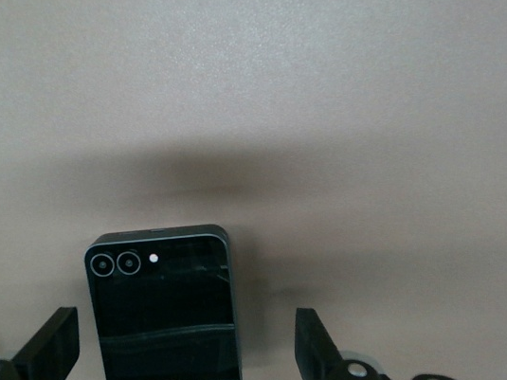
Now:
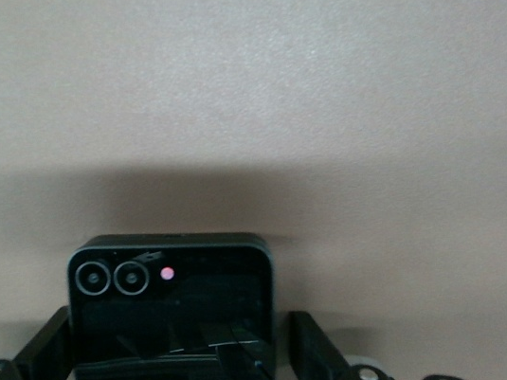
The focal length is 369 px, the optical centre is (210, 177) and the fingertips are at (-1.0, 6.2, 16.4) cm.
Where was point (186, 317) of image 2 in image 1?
[170, 289]
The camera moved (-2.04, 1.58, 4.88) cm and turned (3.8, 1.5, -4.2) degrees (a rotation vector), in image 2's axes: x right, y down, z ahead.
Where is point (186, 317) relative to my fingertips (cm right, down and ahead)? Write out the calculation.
In image 1: (170, 289)
Lens distortion: small
Without the rotation = (170, 289) rotated by (-3.8, -1.5, 4.2) degrees = (150, 313)
Parallax in x = 150 - 186 = -36 px
Pixels from centre = 150 - 210 = -60 px
Depth = (focal length × move right - pixels from centre × move ahead) / parallax = (369 × (-2.04) - (-60) × 4.88) / (-36) = (-752.76 - (-292.8)) / (-36) = -459.96 / (-36) = 12.8 cm
Right of the camera = (x - centre x) × depth / focal length = (186 - 210) × 12.8 / 369 = -0.8 cm
Down from the camera = (y - centre y) × depth / focal length = (317 - 177) × 12.8 / 369 = 4.9 cm
From the fingertips = (right, down, depth) - fingertips = (-0.8, 4.9, 12.8) - (-1.0, 6.2, 16.4) = (0.2, -1.3, -3.6) cm
If I closed now, would that point be between the fingertips? maybe
